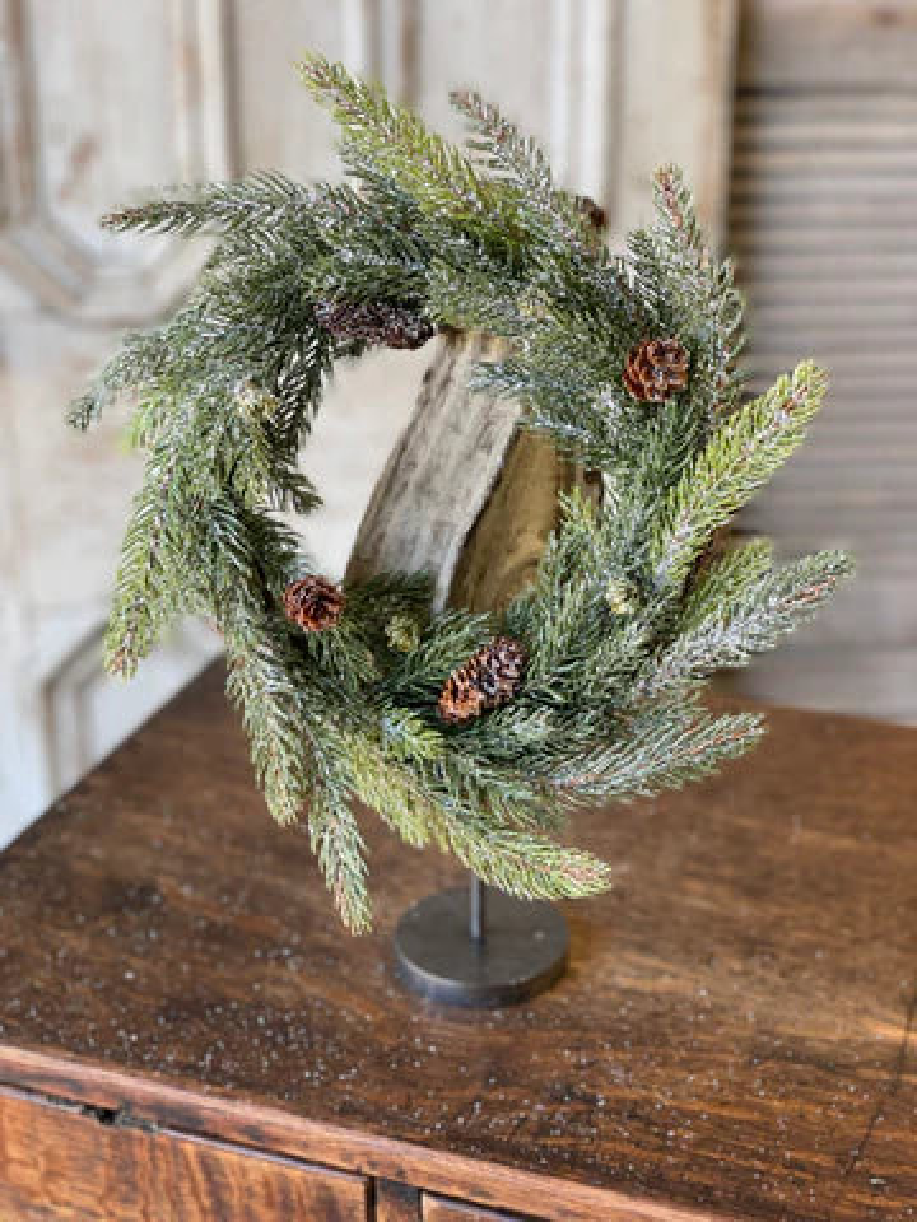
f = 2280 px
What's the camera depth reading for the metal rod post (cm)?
~110.1 cm

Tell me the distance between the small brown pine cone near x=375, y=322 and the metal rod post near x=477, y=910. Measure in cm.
~30.0 cm

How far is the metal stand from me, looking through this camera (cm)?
~109.6 cm

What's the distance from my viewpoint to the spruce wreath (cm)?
~95.4 cm

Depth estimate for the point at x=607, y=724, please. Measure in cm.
~97.5 cm

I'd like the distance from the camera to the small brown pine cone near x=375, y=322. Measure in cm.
~97.6 cm

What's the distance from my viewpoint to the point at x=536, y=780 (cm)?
~96.8 cm

